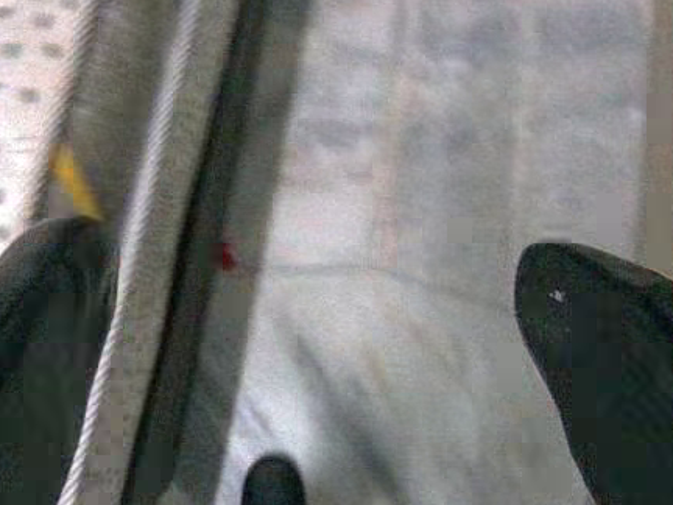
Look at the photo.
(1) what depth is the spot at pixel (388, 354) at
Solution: 70.1cm
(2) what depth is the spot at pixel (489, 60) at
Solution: 77.0cm
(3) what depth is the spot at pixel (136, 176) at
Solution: 38.0cm
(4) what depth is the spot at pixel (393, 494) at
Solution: 68.1cm
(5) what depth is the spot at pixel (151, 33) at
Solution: 37.5cm
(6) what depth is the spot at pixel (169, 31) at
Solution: 39.5cm
